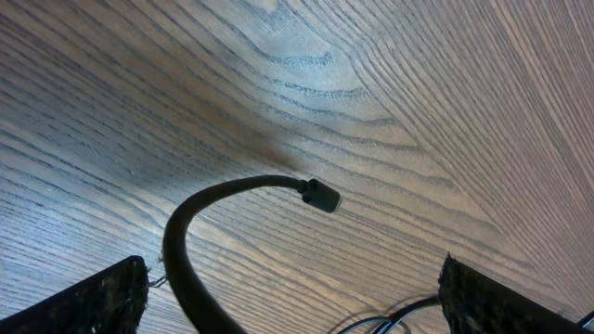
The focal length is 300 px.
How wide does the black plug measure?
0.7in
